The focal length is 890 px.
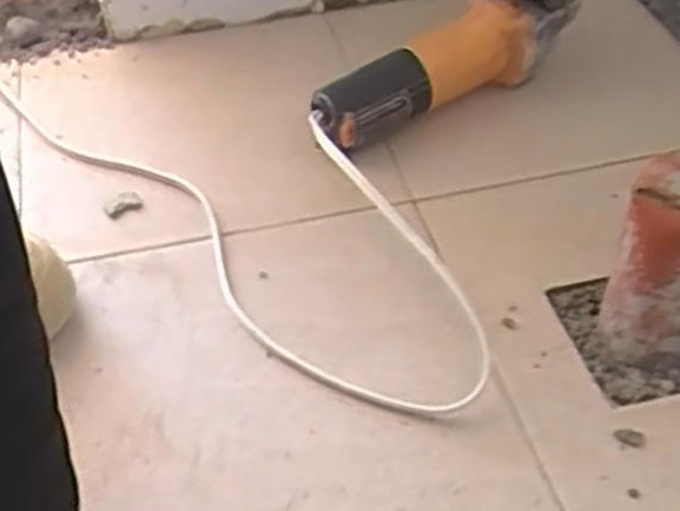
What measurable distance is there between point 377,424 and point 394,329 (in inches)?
3.03

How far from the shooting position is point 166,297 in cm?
61.9

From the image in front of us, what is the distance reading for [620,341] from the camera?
57.5 cm

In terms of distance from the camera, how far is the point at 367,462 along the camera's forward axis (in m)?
0.531

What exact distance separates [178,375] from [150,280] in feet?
0.281

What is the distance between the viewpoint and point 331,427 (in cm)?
54.8

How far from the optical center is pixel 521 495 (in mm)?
512

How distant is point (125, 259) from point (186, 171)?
0.343 ft

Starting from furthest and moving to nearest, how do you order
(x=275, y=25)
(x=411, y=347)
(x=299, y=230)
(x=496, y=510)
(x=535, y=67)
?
1. (x=275, y=25)
2. (x=535, y=67)
3. (x=299, y=230)
4. (x=411, y=347)
5. (x=496, y=510)

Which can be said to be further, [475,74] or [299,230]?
[475,74]

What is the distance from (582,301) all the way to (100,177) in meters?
0.380

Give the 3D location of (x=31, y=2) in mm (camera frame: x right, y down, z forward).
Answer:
(-306, -250, 875)

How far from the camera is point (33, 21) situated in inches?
33.08

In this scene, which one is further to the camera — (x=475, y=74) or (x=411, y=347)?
(x=475, y=74)

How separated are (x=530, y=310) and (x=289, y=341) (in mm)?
163

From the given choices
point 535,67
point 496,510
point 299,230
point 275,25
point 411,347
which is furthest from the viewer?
point 275,25

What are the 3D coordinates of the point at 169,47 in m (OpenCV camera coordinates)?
(-0.161, -0.195, 0.837)

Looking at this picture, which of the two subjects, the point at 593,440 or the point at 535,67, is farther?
the point at 535,67

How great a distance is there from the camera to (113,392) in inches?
21.99

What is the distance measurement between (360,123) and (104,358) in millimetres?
268

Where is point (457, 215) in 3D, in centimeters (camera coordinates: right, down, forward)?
(8.9, -3.0, 68.6)

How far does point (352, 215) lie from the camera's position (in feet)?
2.233

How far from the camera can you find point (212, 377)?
0.573 metres
